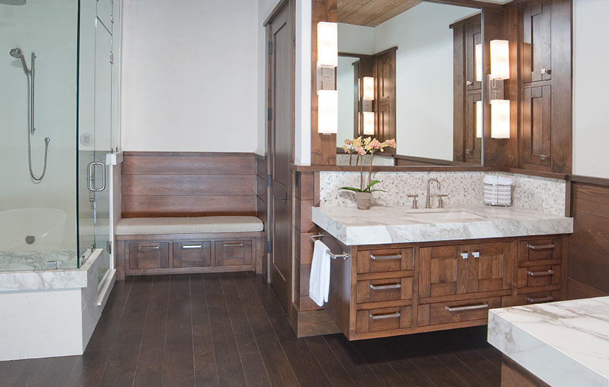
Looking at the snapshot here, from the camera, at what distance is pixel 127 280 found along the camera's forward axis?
420 cm

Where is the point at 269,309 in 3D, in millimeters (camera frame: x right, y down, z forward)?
(-248, 821, 3549)

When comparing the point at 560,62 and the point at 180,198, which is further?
the point at 180,198

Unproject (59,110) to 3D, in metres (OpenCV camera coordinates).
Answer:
(-1.34, -0.45, 2.74)

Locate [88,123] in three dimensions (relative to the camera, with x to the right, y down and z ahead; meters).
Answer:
(-1.33, -0.43, 3.08)

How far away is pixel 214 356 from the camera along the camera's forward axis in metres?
2.76

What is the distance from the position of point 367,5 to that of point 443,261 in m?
1.65

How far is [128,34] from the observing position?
4.54 m

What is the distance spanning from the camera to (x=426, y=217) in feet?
9.20

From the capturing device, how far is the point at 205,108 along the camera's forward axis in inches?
187

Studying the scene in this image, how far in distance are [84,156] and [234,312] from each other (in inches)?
55.9

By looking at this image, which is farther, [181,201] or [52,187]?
[181,201]

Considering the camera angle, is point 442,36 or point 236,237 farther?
point 236,237

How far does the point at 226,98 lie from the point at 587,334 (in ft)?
13.6

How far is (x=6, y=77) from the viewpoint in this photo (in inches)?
108

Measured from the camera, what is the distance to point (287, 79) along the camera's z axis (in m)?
3.49

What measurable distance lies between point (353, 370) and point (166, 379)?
95 cm

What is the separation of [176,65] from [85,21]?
1739 mm

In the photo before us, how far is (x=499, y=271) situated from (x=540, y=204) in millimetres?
672

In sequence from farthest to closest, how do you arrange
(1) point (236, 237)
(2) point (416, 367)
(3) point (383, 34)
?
1. (1) point (236, 237)
2. (3) point (383, 34)
3. (2) point (416, 367)

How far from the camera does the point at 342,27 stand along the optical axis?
314cm

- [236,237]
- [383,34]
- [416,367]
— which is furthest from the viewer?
[236,237]

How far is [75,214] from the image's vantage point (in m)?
2.79
